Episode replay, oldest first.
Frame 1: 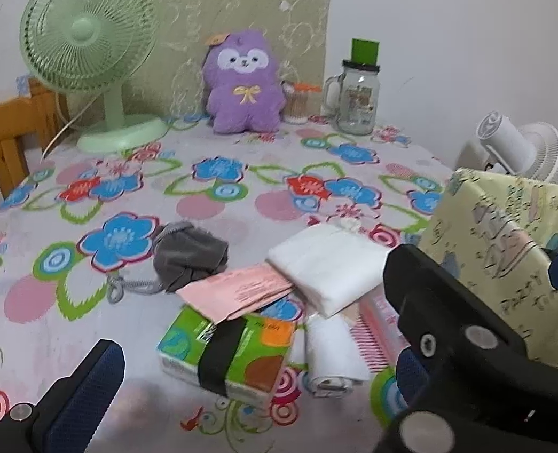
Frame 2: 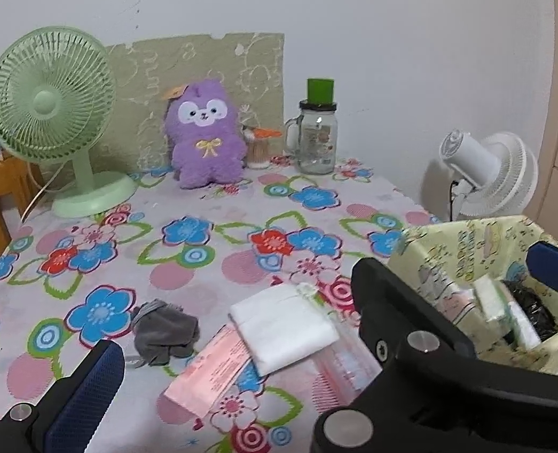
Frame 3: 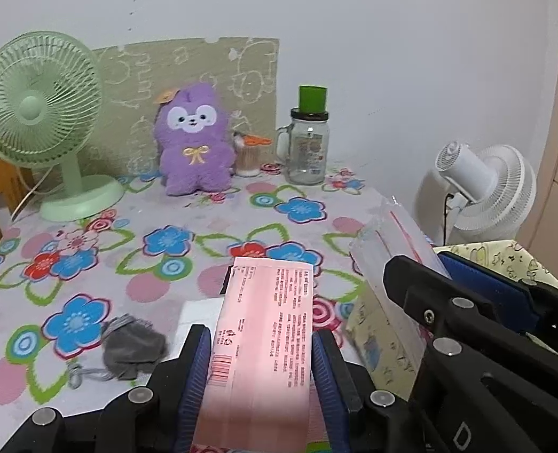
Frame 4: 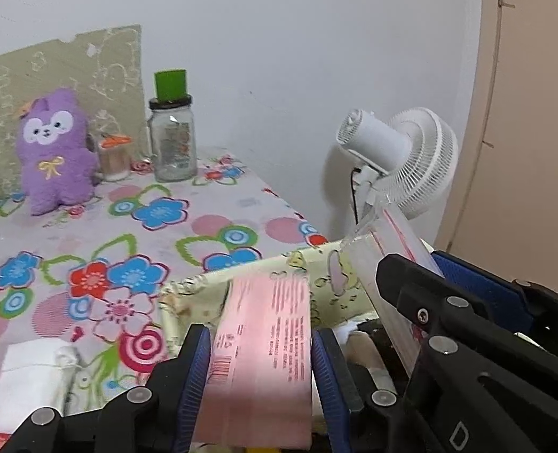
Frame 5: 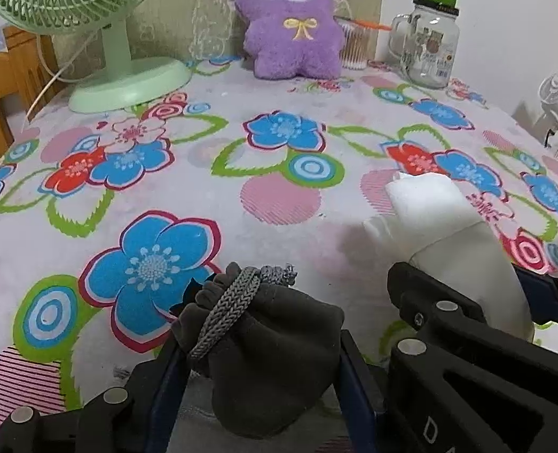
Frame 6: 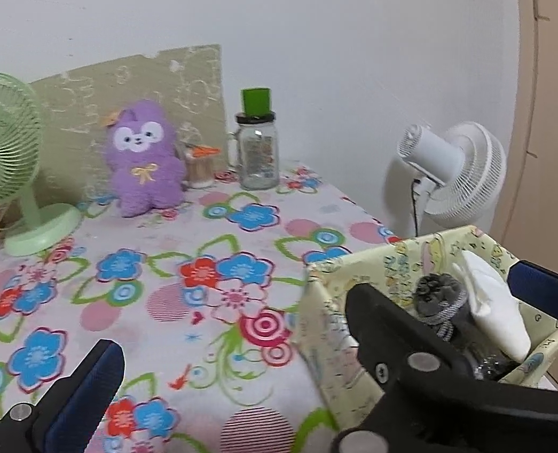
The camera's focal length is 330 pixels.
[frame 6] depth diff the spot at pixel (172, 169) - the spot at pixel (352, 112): -8.5 inches.
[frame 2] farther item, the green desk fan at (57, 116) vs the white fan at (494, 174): The white fan.
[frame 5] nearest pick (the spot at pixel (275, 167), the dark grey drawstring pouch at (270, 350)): The dark grey drawstring pouch at (270, 350).
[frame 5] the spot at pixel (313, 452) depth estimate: 4.2 inches.
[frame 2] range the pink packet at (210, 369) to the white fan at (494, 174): 32.1 inches.
